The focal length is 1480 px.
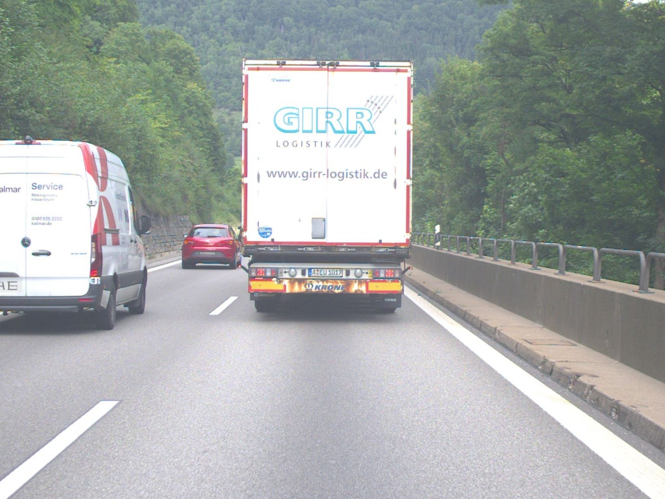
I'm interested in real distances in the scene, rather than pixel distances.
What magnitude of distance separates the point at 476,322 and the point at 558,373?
802 centimetres

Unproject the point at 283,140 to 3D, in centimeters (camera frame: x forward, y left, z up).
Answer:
(2149, 71, 157)

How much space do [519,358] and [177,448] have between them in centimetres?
766

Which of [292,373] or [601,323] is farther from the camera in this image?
[601,323]

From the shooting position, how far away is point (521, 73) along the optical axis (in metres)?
55.1

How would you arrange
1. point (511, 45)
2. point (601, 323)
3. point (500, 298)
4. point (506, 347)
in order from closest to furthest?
point (601, 323), point (506, 347), point (500, 298), point (511, 45)

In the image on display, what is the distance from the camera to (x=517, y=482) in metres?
8.66

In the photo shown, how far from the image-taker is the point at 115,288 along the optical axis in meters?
19.5

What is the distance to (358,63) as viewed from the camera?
21518mm

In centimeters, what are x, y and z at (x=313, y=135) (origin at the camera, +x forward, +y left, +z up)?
(2148, 28, 164)

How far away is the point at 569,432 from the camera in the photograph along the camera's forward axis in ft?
35.5

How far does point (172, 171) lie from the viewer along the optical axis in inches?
2455

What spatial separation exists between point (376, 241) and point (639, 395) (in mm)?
9694

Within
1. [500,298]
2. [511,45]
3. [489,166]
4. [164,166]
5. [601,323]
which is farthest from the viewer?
[489,166]

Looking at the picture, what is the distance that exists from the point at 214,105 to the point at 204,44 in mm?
859

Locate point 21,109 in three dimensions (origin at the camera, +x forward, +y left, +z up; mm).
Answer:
(32953, 6920, 3075)

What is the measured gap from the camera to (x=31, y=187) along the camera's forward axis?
18551 millimetres

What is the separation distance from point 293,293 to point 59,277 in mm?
4208

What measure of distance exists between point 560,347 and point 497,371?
154cm

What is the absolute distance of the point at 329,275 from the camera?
21824 millimetres

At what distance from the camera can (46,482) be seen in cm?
861

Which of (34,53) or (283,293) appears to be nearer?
(283,293)

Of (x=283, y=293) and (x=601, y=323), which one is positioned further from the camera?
(x=283, y=293)
